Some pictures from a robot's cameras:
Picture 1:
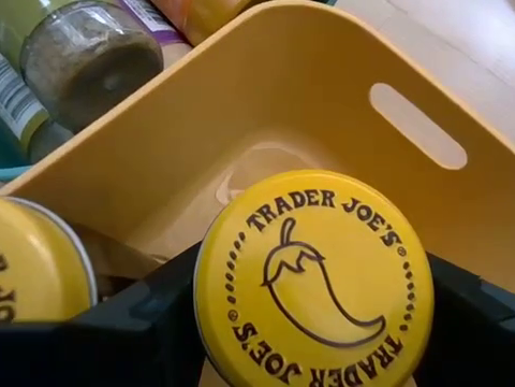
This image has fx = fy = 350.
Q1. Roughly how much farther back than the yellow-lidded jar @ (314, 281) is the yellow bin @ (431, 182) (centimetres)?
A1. Close to 7.5 centimeters.

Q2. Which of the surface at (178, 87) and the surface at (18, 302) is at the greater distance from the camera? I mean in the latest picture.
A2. The surface at (178, 87), I'd say.

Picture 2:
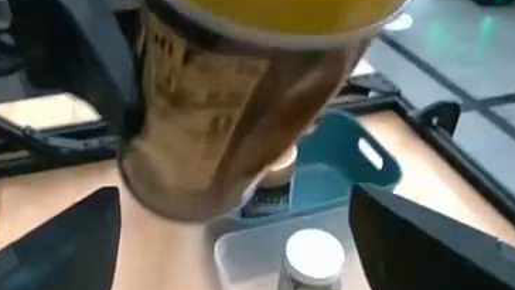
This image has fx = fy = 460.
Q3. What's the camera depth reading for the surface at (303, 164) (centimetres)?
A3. Roughly 61.7 centimeters from the viewpoint.

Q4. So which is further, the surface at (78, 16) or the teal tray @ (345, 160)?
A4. It would be the teal tray @ (345, 160).

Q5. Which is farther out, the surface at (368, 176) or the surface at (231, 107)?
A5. The surface at (368, 176) is further.

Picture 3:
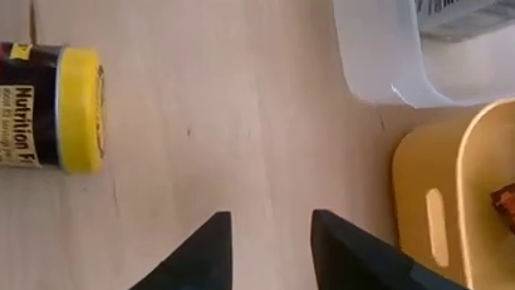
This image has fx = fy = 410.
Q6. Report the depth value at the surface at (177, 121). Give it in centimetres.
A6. I'd estimate 19.3 centimeters.

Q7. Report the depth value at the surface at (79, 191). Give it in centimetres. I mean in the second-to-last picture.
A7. 57.4 centimeters from the camera.

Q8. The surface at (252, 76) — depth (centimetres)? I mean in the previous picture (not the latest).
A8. It's roughly 7.9 centimeters from the lens.

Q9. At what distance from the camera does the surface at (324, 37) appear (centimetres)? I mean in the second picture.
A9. 7.0 centimeters from the camera.

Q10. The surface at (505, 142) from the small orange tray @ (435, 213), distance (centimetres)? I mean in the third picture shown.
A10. roughly 9.5 centimeters

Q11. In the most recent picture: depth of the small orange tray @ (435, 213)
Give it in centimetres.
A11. The camera is 18.1 centimeters from the small orange tray @ (435, 213).

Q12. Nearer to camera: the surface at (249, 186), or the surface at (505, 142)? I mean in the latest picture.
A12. The surface at (249, 186) is closer.

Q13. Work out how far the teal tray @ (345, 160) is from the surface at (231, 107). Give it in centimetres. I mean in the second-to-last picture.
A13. Close to 52.1 centimeters.

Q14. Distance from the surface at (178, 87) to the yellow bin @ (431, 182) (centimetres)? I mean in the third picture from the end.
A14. Roughly 10.6 centimeters.

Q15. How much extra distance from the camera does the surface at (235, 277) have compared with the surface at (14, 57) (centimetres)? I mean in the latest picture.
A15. 6.6 centimeters.

